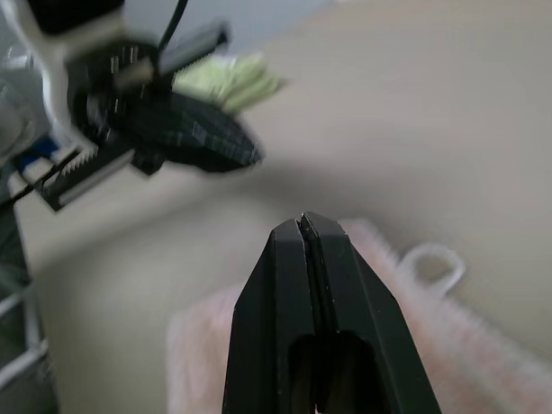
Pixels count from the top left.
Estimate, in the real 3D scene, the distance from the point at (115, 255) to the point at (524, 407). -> approx. 281 mm
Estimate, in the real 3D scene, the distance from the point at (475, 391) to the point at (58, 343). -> approx. 250 mm
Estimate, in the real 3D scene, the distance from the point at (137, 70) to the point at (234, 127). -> approx. 59 mm
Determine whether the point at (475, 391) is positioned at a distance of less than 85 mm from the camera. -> no
